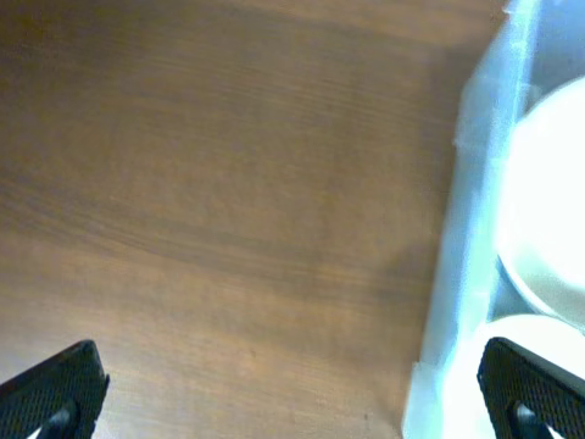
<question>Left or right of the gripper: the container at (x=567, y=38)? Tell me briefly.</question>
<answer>From what I can see, right.</answer>
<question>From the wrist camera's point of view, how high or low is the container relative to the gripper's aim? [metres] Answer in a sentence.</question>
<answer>Jog 0.065 m up.</answer>
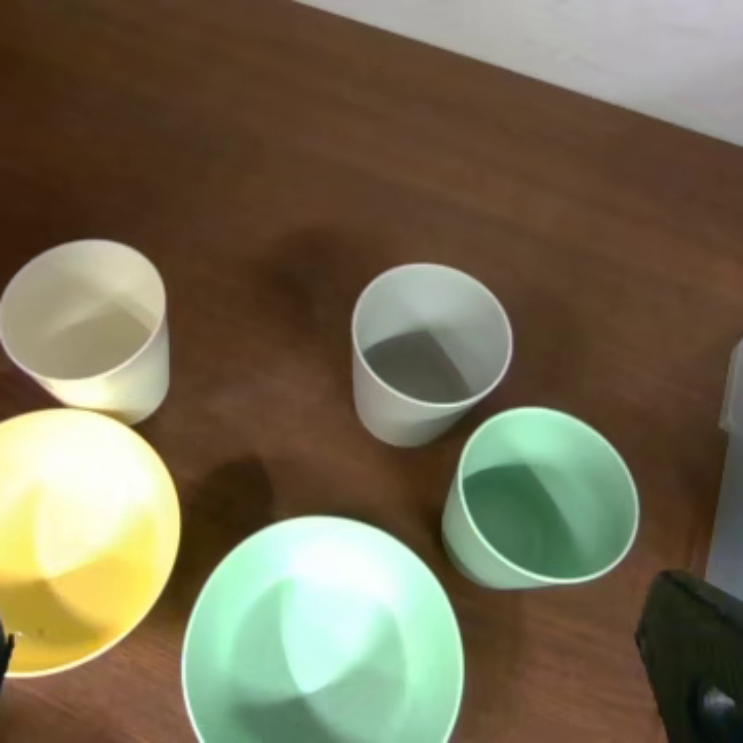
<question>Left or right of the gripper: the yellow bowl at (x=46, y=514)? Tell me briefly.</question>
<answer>From what I can see, left.</answer>
